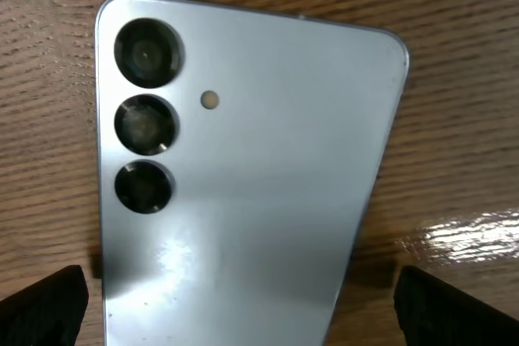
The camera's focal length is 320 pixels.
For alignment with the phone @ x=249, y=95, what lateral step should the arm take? Right by 0.2 cm.
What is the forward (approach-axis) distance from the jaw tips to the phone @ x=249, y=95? ~0.7 cm.
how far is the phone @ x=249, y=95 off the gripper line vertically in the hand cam Up by 5.4 cm.
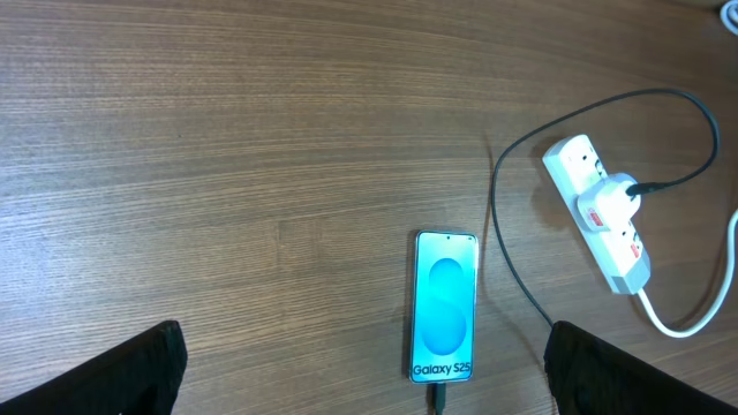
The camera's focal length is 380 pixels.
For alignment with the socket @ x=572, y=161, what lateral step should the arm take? Right by 23.0 cm.
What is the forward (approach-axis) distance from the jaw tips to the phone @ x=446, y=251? ~24.4 cm.
